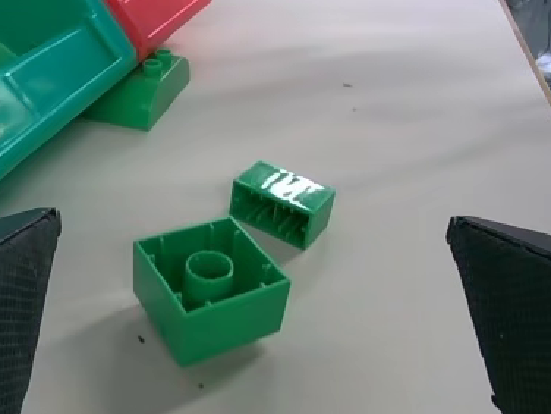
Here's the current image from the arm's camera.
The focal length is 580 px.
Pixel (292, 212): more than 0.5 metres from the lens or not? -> No.
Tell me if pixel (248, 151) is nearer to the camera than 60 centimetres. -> Yes.
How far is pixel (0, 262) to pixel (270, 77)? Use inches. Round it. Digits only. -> 11
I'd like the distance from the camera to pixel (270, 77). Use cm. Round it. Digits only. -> 33
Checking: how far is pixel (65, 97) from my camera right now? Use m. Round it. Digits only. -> 0.21
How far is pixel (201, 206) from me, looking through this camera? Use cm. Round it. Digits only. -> 22
